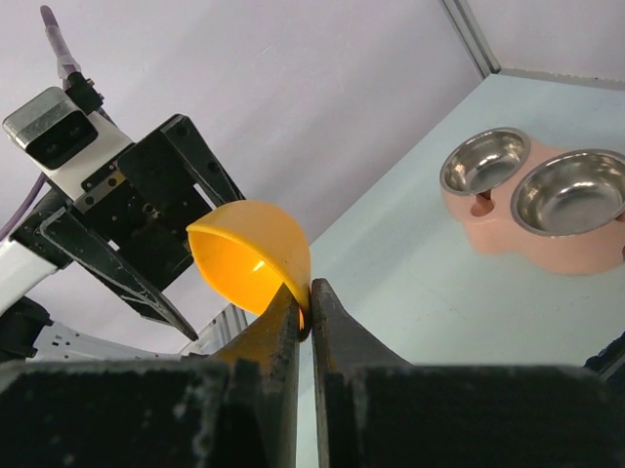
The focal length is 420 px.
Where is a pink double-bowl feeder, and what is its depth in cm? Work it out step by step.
Pixel: (561, 205)
Opposite edges: (537, 264), (563, 151)
Apparent size = sqrt((563 - 537)^2 + (264 - 151)^2) = 116 px
Physical size ≈ 14.8 cm
Distance from the camera = focal length * physical size / apparent size = 420 * 14.8 / 116 = 53.6 cm
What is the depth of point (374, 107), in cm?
84.6
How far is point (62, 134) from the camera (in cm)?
26.4
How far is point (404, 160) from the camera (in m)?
0.853
